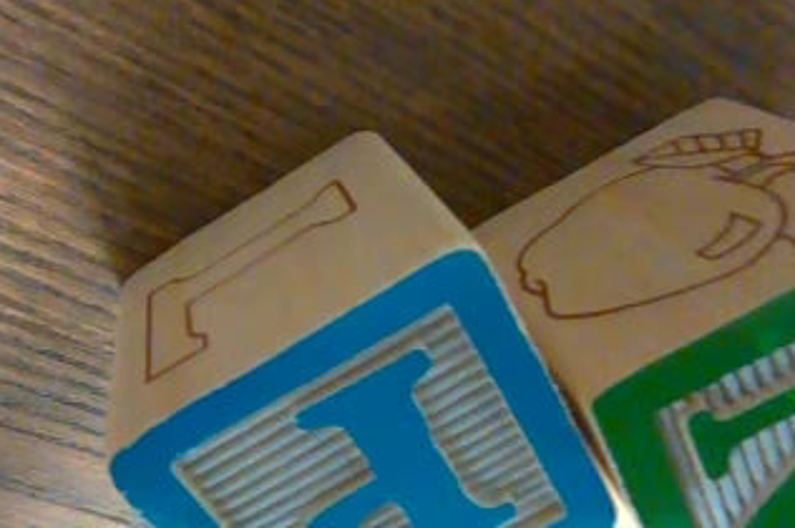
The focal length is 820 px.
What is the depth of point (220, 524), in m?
0.060
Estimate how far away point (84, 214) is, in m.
0.080
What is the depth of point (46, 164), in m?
0.078
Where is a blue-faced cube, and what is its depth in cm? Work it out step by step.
Location: (353, 456)
Opposite edges: (147, 514), (515, 316)
Size in pixels = √((515 − 147)² + (514 − 316)²) = 418 px
Actual size ≈ 2.9 cm
Distance = focal length × actual size / size in pixels = 820 × 2.9 / 418 = 5.7 cm
